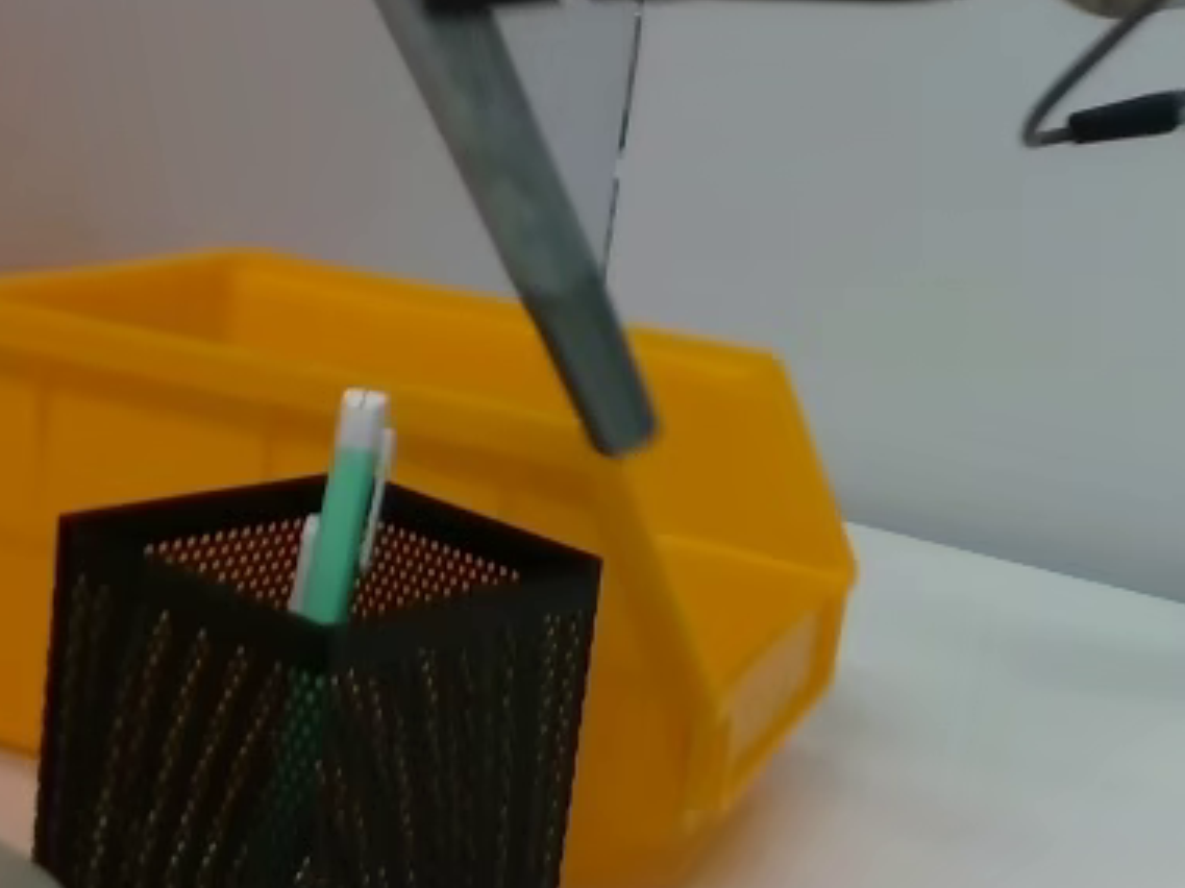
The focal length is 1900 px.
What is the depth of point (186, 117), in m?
0.604
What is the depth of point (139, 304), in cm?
54.4
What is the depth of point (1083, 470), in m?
0.848
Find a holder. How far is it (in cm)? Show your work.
Location: (314, 811)
Opposite edges: (37, 767), (567, 812)
Apparent span = √((567 − 37)² + (812 − 767)²) = 532 px
Physical span ≈ 9.7 cm
Depth = focal length × physical span ÷ apparent span = 1900 × 9.7 ÷ 532 = 34.6 cm
